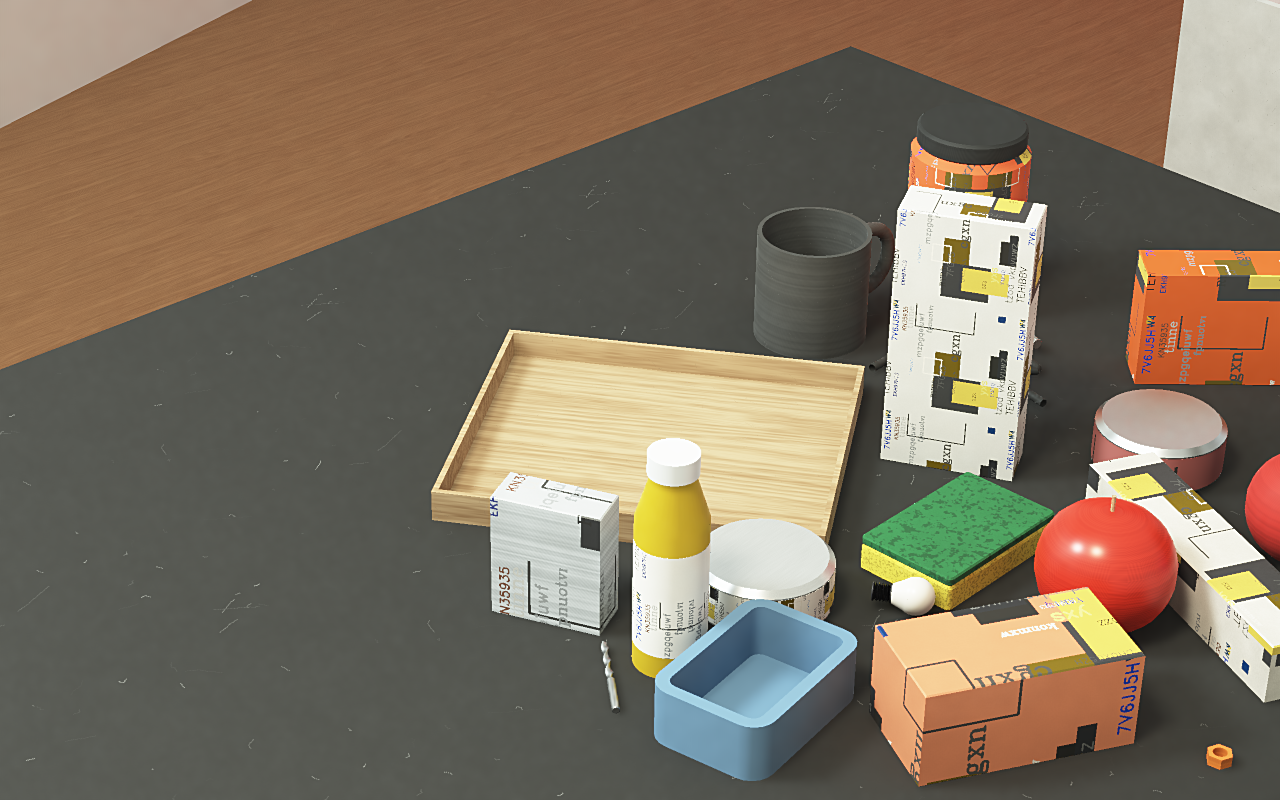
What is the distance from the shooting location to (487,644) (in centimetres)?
153.6

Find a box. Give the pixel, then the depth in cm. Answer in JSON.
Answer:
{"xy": [962, 331], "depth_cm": 165.8}

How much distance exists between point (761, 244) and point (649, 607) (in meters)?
0.410

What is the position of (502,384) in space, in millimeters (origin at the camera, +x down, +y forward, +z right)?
(-11, 1794, -94)

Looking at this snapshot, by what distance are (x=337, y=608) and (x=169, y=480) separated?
18.7 cm

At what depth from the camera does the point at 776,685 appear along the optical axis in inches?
59.06

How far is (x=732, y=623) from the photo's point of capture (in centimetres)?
149.5

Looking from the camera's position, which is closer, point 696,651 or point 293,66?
point 696,651

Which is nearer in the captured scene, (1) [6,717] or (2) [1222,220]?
(1) [6,717]

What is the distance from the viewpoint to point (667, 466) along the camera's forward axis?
1445 millimetres

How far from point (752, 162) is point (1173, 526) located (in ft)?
2.098

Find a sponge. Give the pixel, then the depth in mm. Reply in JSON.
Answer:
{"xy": [956, 538], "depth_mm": 1596}

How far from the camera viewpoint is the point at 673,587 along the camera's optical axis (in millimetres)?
1476

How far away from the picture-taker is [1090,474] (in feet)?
5.401

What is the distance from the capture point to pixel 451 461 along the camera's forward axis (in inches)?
65.83

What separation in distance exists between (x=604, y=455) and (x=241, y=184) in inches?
95.66

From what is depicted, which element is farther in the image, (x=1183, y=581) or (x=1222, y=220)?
(x=1222, y=220)

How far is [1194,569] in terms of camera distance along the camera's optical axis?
154.5 cm

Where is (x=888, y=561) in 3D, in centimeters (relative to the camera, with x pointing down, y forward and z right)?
(9.7, 158.9, 15.0)
